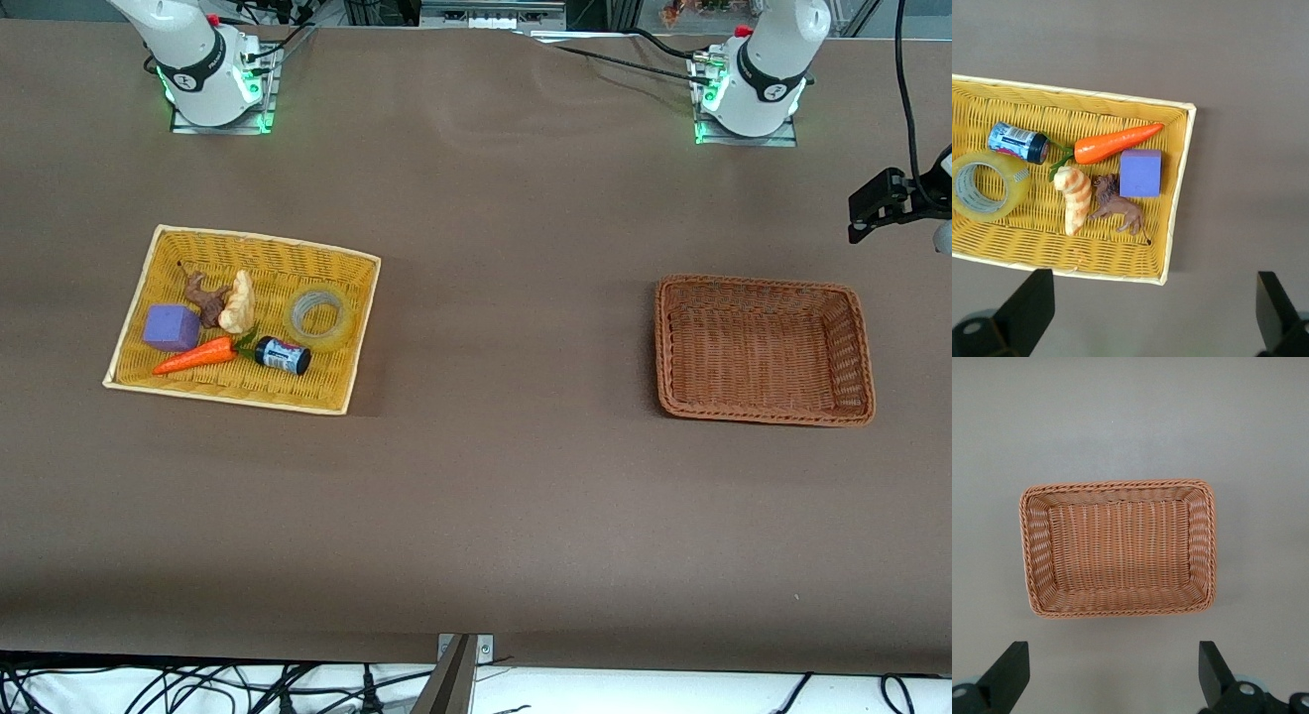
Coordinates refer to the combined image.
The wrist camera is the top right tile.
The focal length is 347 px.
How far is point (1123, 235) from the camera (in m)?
0.597
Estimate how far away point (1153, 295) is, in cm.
62.7
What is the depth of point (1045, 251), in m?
0.571
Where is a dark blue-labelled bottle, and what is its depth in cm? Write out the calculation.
Pixel: (1018, 143)
Opposite edges: (990, 133), (1047, 151)
Apparent size = √((1047 − 990)² + (151 − 133)²) = 60 px
Actual size ≈ 8.5 cm
Depth = focal length × actual size ÷ apparent size = 347 × 8.5 ÷ 60 = 49.2 cm
